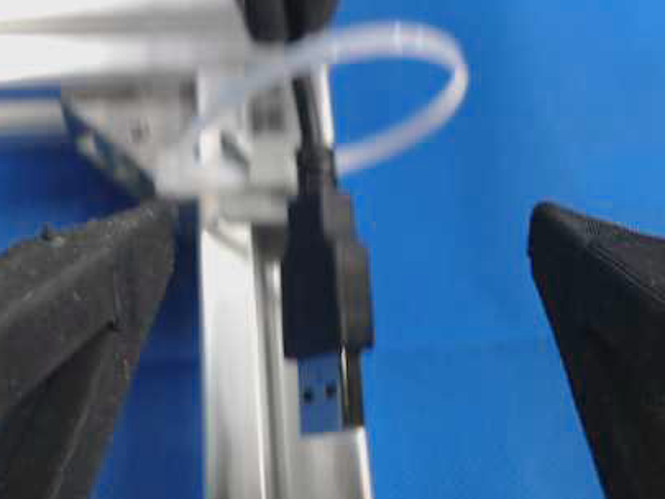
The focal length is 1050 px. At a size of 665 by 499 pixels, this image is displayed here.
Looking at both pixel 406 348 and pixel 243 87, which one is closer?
pixel 243 87

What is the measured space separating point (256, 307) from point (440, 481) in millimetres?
52

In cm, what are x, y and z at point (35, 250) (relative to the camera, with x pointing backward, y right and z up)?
(-12.1, -3.4, 0.0)

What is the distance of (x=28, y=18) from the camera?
22.8 centimetres

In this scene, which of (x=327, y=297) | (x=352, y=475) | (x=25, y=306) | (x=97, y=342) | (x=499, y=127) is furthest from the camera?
(x=499, y=127)

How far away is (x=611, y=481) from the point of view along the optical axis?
0.425 ft

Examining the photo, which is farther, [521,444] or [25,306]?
[521,444]

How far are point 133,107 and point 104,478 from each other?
0.254 feet

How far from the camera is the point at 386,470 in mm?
215

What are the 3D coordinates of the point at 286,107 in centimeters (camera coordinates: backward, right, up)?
(-21.9, -1.0, 3.0)

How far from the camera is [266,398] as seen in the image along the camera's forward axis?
197 millimetres

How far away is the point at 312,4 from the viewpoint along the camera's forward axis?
17.9 cm

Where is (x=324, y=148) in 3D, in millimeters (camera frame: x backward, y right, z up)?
(-177, -1, 17)

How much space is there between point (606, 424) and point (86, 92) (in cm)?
14.1

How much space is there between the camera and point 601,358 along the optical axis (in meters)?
0.133

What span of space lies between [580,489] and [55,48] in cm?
14.5

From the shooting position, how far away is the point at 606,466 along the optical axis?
0.430 ft

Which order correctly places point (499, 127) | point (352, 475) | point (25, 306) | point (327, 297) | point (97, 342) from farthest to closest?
point (499, 127), point (352, 475), point (327, 297), point (97, 342), point (25, 306)

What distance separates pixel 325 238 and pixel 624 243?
5.3 centimetres

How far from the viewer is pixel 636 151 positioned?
0.846 ft

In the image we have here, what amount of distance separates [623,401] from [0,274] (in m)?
0.074

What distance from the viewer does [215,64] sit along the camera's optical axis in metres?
0.226

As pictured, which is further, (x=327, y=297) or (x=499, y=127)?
(x=499, y=127)
